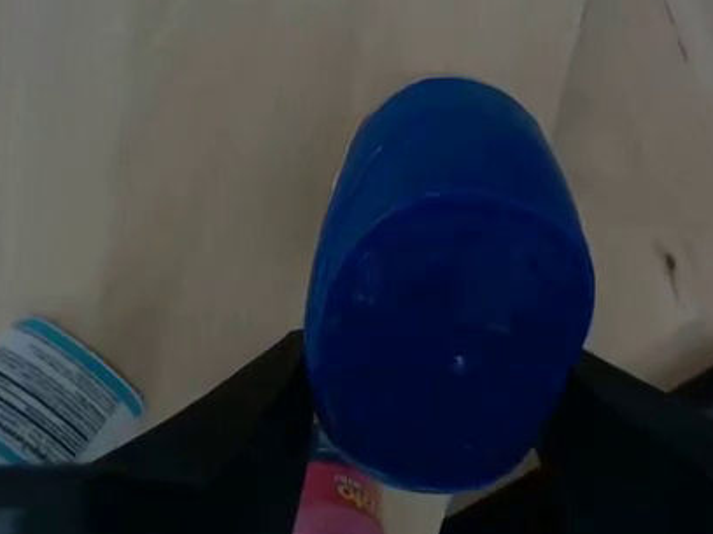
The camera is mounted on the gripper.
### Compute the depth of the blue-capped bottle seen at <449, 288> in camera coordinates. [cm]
Around 7.8 cm.

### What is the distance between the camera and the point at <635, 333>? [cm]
Around 23.6 cm.

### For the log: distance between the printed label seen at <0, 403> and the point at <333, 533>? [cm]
Around 8.8 cm.

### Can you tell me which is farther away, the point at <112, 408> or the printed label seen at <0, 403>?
The point at <112, 408>.

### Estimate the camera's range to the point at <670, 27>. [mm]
Around 203 mm.

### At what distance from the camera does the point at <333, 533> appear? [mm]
Around 142 mm.

